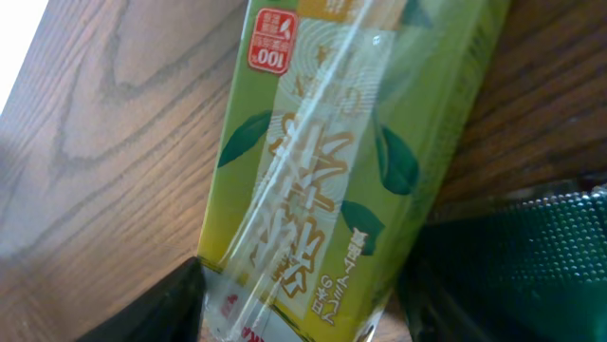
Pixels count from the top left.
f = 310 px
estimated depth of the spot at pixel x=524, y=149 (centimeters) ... 8.1
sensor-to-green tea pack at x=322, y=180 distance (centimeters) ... 7.3
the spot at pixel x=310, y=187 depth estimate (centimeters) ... 7.4
